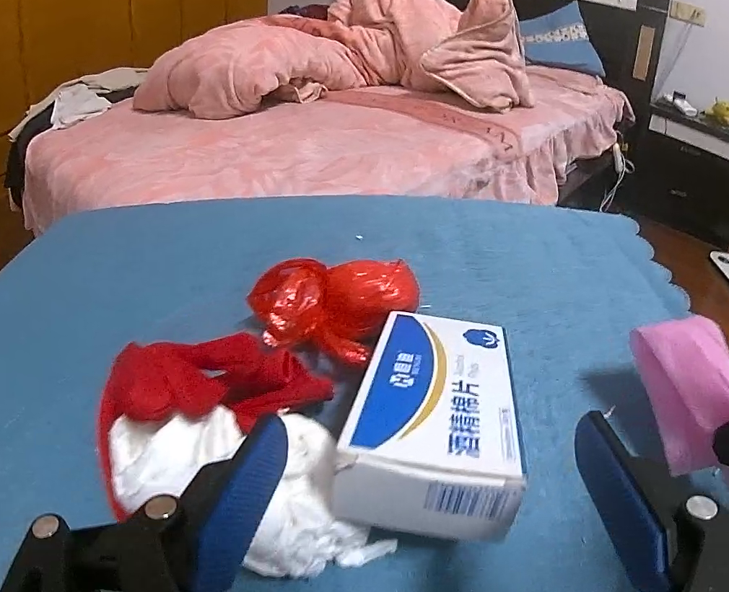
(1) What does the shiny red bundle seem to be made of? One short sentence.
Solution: It seems to be made of thin plastic.
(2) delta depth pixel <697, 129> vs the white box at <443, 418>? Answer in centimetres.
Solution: 110.7
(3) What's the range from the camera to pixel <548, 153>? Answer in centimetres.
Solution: 96.6
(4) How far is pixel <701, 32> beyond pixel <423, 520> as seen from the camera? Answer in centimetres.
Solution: 114.5
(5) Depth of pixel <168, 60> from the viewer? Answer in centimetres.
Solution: 92.0
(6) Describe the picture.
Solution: A gripper reaches over a blue-covered surface holding a box, some crumpled cloth-like items and a shiny tied bundle, with an unmade bed behind.
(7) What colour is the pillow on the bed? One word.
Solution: Blue
